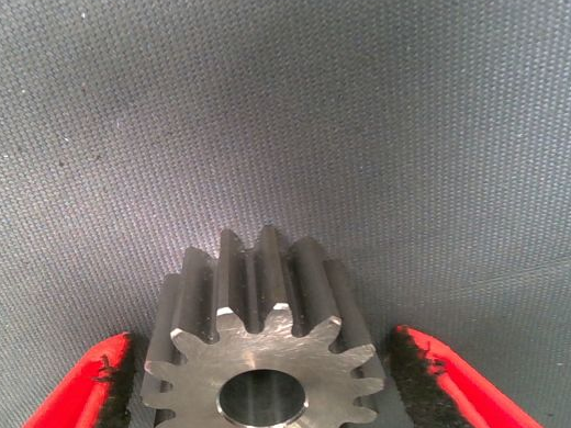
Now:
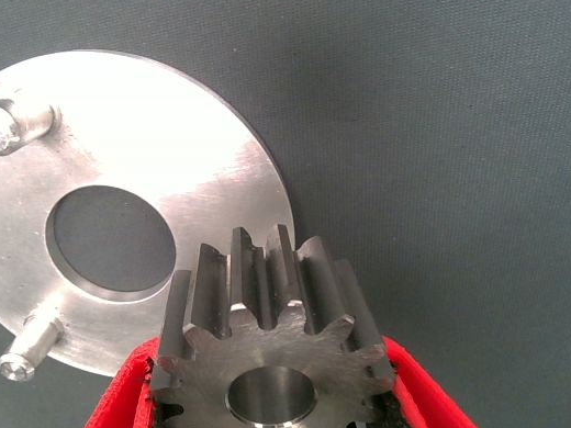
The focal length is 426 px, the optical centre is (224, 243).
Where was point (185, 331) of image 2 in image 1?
on the gripper
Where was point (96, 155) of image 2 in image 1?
out of view
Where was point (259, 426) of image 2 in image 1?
moved
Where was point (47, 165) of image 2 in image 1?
out of view
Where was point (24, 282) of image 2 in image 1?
out of view
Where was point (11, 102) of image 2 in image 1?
out of view
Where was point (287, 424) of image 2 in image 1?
moved
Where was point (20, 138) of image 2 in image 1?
out of view
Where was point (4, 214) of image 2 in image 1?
out of view
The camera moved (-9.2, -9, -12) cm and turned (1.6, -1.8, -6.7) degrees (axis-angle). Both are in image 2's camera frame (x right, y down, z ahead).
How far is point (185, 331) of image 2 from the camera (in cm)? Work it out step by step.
Same point in image 1: it moves with the camera, so can't triangulate
Depth by eye ≈ 6.8 cm
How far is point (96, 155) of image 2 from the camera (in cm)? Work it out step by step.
Same point in image 1: out of view, so can't triangulate
Depth by eye ≈ 13.7 cm
